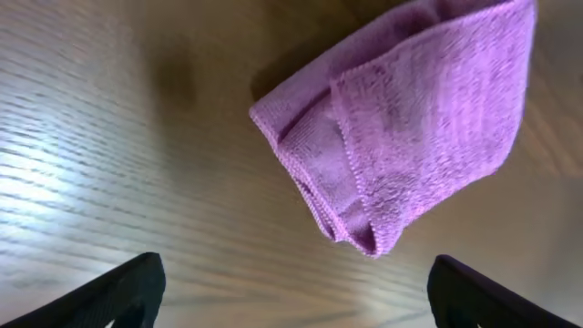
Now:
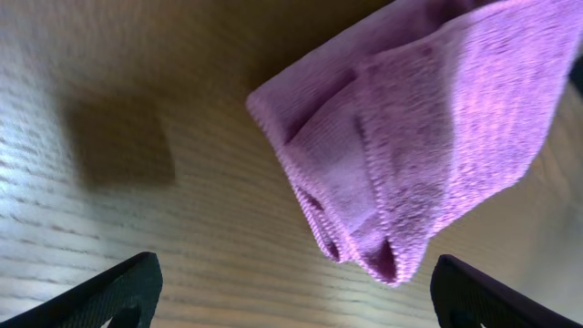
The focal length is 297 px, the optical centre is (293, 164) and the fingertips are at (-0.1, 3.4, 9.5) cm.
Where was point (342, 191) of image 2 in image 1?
[327, 179]
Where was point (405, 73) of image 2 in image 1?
[365, 86]
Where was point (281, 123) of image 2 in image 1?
[273, 128]
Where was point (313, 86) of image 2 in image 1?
[299, 98]
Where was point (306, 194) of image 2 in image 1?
[302, 183]
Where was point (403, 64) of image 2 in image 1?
[361, 79]
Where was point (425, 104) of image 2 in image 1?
[384, 108]
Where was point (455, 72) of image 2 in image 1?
[414, 81]
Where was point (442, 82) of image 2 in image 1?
[396, 90]
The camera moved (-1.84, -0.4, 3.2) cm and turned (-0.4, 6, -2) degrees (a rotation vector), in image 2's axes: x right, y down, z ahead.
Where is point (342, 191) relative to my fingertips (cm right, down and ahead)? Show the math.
Same point in image 1: (327, 179)
Lens distortion: small
Without the rotation = (327, 179) rotated by (0.4, -6, 2) degrees = (295, 177)
Parallax in x = 295 - 342 = -47 px
Pixels from centre = 295 - 293 = 2 px
Depth = (focal length * move right - pixels from centre * move ahead) / parallax = (297 * (-1.84) - 2 * 3.2) / (-47) = (-546.48 - 6.4) / (-47) = -552.88 / (-47) = 11.8 cm
Right of the camera = (x - centre x) * depth / focal length = (342 - 293) * 11.8 / 297 = 1.9 cm
Down from the camera = (y - centre y) * depth / focal length = (191 - 164) * 11.8 / 297 = 1.1 cm
From the fingertips = (right, down, depth) - fingertips = (1.9, 1.1, 11.8) - (-0.1, 3.4, 9.5) = (2.0, -2.3, 2.3) cm
Is that point where the fingertips would close? no
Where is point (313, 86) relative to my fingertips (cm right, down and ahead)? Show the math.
Same point in image 1: (299, 98)
Lens distortion: small
Without the rotation = (299, 98) rotated by (0.4, -6, 2) degrees = (270, 95)
Parallax in x = 270 - 313 = -43 px
Pixels from centre = 270 - 293 = -23 px
Depth = (focal length * move right - pixels from centre * move ahead) / parallax = (297 * (-1.84) - (-23) * 3.2) / (-43) = (-546.48 - (-73.6)) / (-43) = -472.88 / (-43) = 11.0 cm
Right of the camera = (x - centre x) * depth / focal length = (313 - 293) * 11.0 / 297 = 0.7 cm
Down from the camera = (y - centre y) * depth / focal length = (86 - 164) * 11.0 / 297 = -2.9 cm
From the fingertips = (right, down, depth) - fingertips = (0.7, -2.9, 11.0) - (-0.1, 3.4, 9.5) = (0.8, -6.3, 1.5) cm
Is that point where the fingertips would close? no
